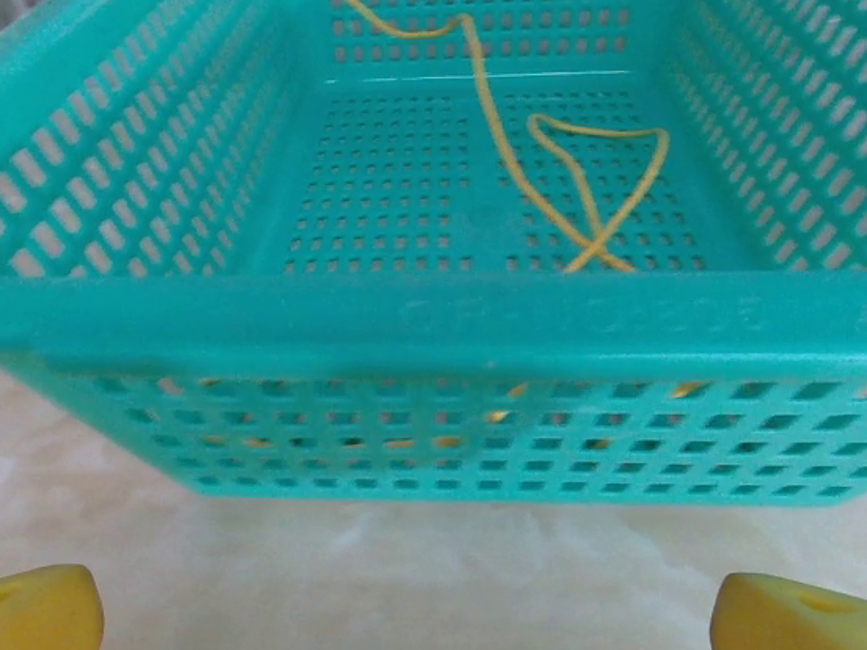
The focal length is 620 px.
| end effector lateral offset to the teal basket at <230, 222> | left: 0.07 metres |
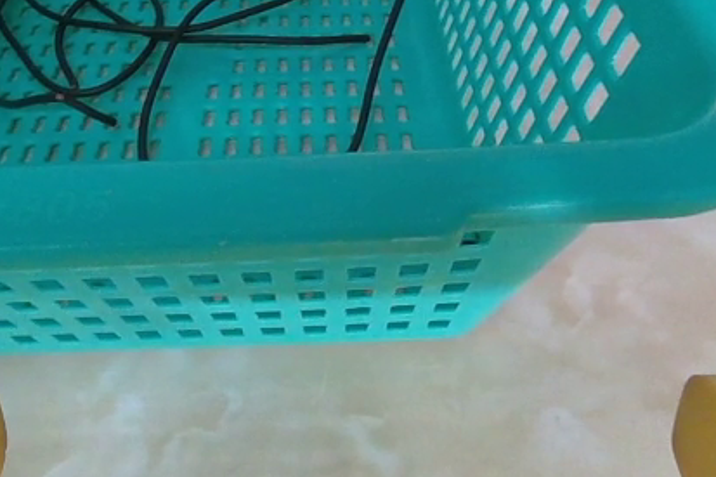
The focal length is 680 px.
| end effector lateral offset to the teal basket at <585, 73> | right: 0.06 metres |
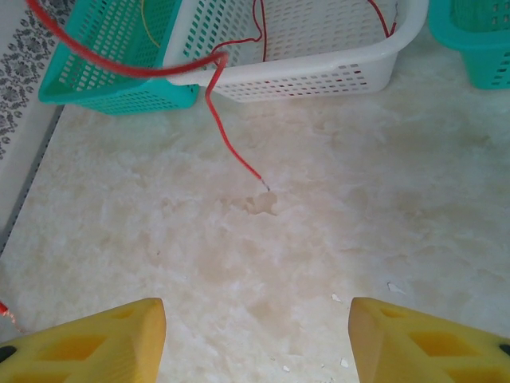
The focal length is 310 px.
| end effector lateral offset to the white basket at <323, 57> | right: 0.06 metres |
